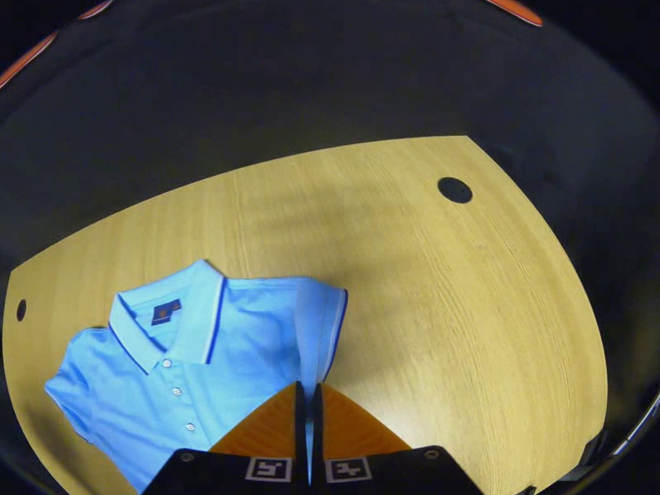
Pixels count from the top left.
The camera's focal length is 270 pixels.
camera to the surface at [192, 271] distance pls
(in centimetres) 27.4
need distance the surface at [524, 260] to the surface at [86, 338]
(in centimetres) 59.4
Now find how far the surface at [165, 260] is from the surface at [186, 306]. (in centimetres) 9.5
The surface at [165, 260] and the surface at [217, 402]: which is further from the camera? surface at [165, 260]
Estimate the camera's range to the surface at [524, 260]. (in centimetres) 29.0
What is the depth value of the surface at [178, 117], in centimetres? 26.0
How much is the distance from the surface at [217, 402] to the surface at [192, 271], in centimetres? 16.8
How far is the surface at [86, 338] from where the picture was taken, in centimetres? 21.0
